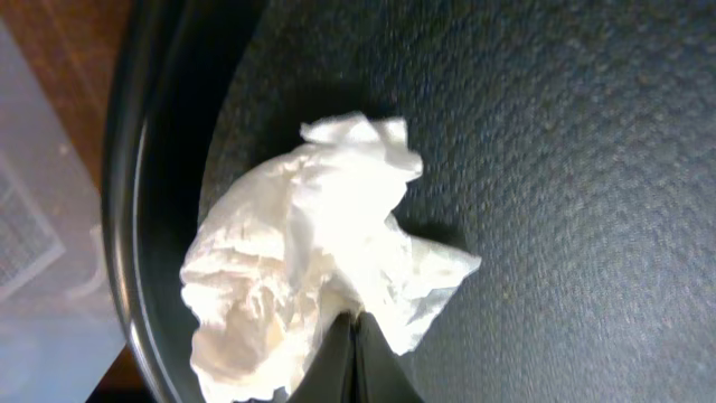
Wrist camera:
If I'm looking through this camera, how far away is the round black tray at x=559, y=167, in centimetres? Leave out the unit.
9.3
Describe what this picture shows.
A crumpled white tissue or napkin lies on a textured black tray with a curved rim, with dark gripper tips at the bottom edge and part of a translucent container on the left.
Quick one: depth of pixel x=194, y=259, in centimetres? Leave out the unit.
10.1
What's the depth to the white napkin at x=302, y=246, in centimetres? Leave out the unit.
9.6
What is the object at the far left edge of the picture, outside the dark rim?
It is a translucent plastic container, only partly in view.
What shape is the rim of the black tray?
The part of the rim in view is curved, as if the tray were round.
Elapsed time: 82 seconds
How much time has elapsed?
82 seconds have elapsed.
